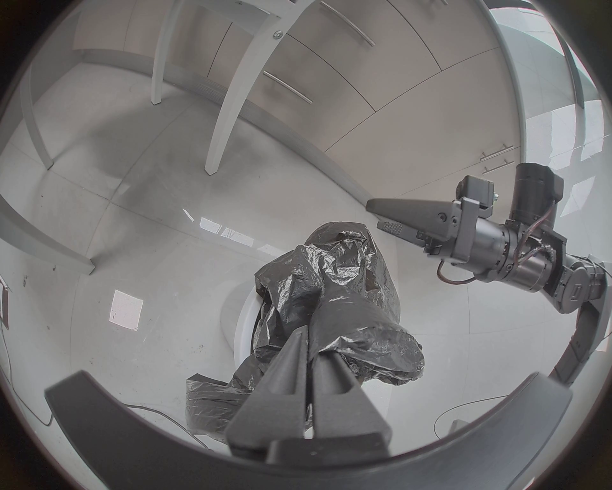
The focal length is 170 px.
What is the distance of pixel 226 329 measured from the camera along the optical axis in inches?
12.91

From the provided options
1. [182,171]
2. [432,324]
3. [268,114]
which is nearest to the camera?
[182,171]

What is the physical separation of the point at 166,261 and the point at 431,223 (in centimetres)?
43.0

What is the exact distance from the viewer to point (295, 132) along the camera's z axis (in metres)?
0.476

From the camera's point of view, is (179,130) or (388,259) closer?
(179,130)

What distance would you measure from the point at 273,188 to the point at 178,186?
0.904 feet

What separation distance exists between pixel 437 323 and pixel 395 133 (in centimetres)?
88.9

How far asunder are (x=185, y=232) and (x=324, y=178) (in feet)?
1.868

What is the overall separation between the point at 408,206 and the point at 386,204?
0.017 m

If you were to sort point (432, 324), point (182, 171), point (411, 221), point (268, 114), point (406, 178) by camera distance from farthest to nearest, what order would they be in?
point (432, 324)
point (406, 178)
point (268, 114)
point (182, 171)
point (411, 221)

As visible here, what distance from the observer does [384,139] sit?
44.2cm

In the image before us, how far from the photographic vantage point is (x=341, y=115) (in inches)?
15.69

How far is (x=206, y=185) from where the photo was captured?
36.8cm

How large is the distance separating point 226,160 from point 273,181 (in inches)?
6.22

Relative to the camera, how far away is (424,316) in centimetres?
74.0

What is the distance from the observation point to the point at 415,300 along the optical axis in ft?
2.672

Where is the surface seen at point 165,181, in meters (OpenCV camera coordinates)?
(-0.338, -0.155, 0.302)

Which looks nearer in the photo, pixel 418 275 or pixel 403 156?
pixel 403 156

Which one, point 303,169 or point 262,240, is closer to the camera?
point 262,240

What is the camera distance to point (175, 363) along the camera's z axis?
9.43 inches

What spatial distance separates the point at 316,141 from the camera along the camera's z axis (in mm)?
499

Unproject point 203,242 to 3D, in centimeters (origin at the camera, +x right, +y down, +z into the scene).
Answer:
(-23.8, -0.9, 34.4)

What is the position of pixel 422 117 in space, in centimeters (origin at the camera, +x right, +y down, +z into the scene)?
(33.4, -37.2, 33.8)
